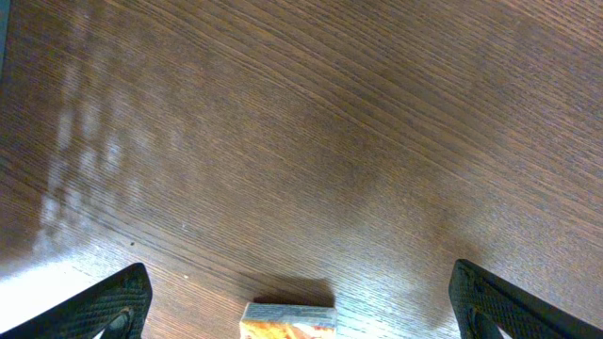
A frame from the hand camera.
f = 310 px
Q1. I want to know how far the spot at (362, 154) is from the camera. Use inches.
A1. Roughly 8.5 in.

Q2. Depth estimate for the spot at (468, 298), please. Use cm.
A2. Somewhere near 8.4 cm.

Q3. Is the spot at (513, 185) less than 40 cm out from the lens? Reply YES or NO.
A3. YES

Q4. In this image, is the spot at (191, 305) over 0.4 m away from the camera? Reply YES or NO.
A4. NO

